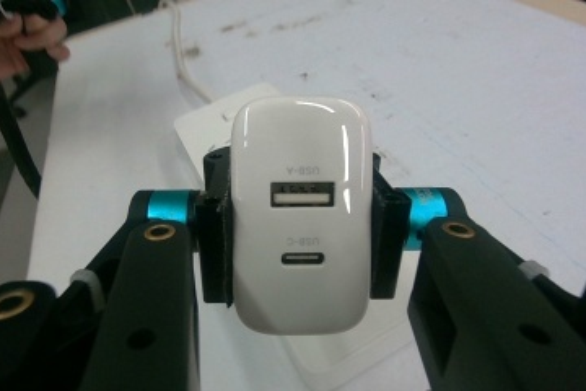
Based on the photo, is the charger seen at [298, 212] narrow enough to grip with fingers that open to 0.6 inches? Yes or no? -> no
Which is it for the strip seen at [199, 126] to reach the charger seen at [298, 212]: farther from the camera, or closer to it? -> closer
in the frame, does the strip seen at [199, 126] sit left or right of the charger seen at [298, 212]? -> left
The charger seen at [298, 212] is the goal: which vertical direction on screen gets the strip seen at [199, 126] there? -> down
